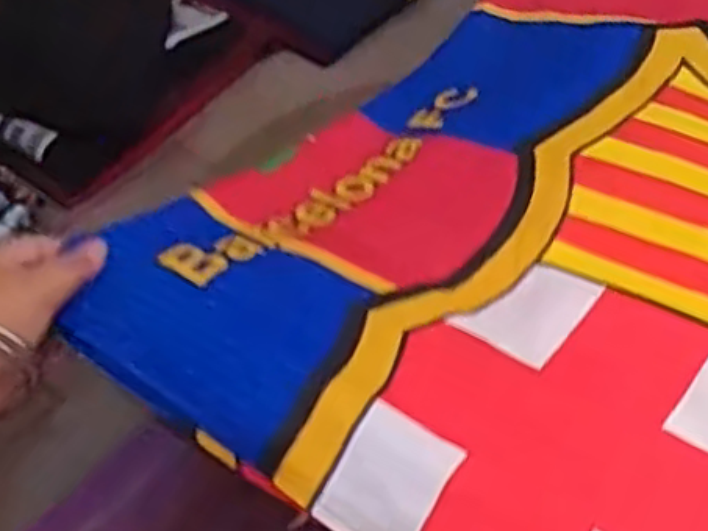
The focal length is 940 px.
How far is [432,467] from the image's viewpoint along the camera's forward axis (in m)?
0.449

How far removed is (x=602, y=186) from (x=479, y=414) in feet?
0.627

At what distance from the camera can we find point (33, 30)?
2.988 feet

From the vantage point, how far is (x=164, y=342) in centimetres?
51.5

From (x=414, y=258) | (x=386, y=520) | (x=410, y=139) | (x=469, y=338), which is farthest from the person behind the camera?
(x=410, y=139)

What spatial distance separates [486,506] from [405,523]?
3.9cm

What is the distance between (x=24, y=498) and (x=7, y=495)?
1.1cm

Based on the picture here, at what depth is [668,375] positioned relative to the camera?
46.4cm

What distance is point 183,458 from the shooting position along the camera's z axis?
0.628 metres

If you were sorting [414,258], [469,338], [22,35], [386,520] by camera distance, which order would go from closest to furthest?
1. [386,520]
2. [469,338]
3. [414,258]
4. [22,35]

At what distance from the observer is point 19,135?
794mm

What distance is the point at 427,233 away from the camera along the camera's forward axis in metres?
0.592

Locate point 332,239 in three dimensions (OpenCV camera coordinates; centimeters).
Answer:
(-1.2, -1.6, 59.7)

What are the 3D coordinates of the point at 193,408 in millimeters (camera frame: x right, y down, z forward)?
(-82, 75, 501)

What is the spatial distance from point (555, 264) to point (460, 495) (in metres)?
0.163

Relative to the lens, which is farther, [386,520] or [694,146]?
[694,146]

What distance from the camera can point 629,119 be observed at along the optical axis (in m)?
0.606

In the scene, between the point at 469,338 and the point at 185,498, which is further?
the point at 185,498

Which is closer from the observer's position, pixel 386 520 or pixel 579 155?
pixel 386 520

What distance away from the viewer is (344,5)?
2.958ft

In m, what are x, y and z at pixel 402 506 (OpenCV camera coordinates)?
(0.024, 0.114, 0.442)

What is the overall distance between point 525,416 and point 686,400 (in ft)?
0.266

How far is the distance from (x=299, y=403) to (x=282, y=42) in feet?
1.645
